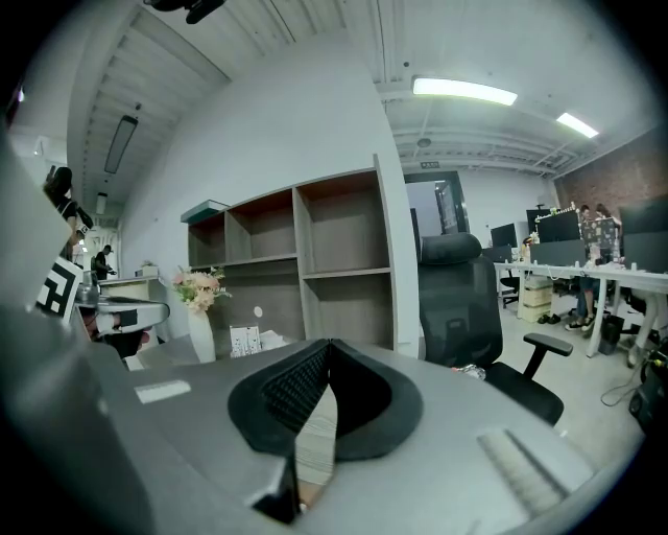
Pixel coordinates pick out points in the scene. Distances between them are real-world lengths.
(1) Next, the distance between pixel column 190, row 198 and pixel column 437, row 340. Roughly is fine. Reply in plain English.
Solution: I'd say 164 centimetres.
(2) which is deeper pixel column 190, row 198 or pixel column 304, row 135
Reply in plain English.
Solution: Pixel column 190, row 198 is further.
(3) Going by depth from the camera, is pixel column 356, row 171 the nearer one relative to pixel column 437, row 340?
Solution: Yes
